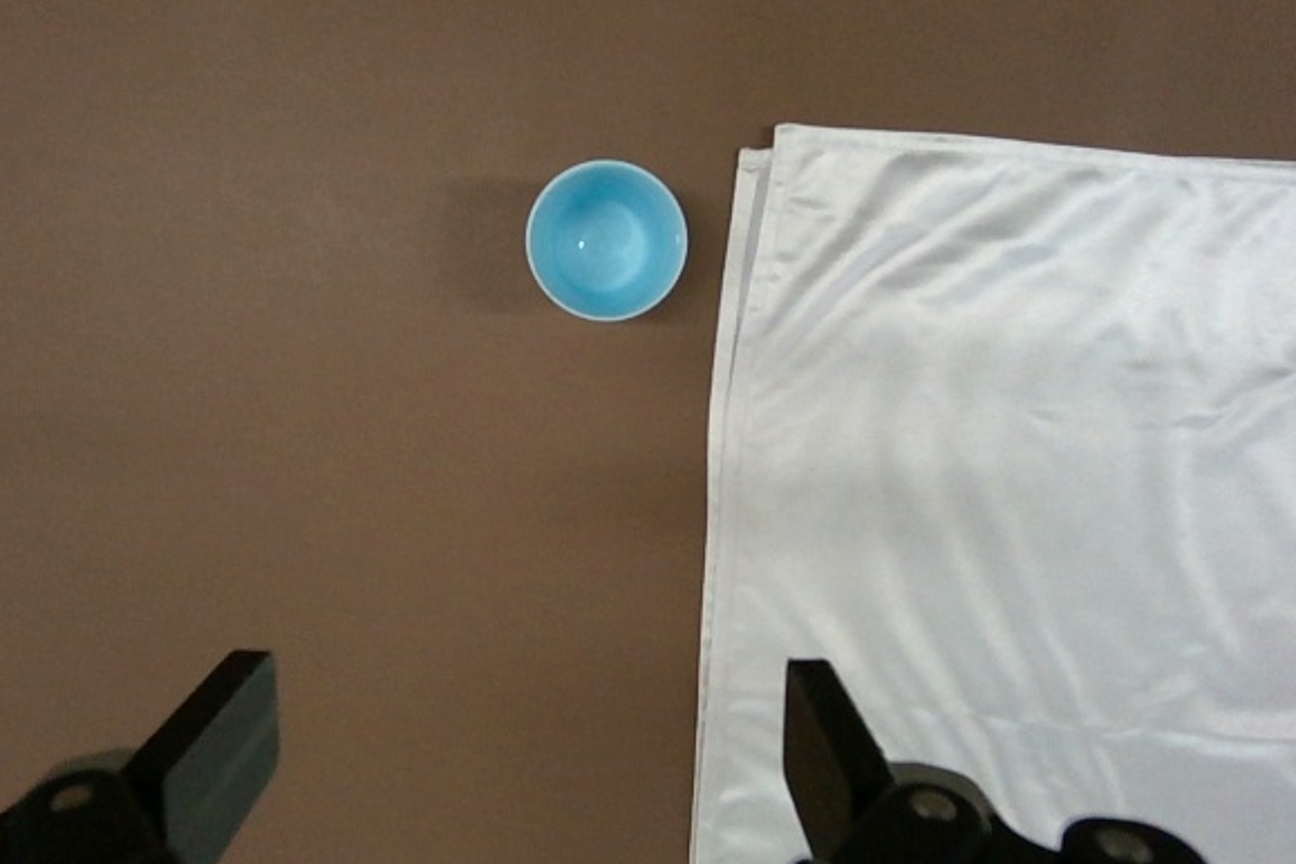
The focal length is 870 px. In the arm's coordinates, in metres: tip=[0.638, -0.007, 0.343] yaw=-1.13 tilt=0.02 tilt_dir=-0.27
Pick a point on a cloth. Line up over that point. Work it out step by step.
Cloth: pixel (1006, 404)
Where the gripper would land: (561, 435)
Error right in the picture ≈ 0.263 m
Error up in the picture ≈ 0.013 m
Picture right, in the arm's axes = (cos(yaw), sin(yaw)) = (cos(-1.13), sin(-1.13)) = (0.427, -0.904)
Picture up, in the arm's axes = (-sin(yaw), cos(yaw)) = (0.904, 0.427)
Move = error right × picture right + error up × picture up = 0.263 × (0.427, -0.904) + 0.013 × (0.904, 0.427) = (0.124, -0.232) m
Target = tip + move = (0.638, -0.007) + (0.124, -0.232) = (0.762, -0.239) m
Distance to move = √(0.124² + (-0.232)²) = 0.263 m
Lined up before the move (within 0.02 m)? 0.263 ≥ 0.02, so no
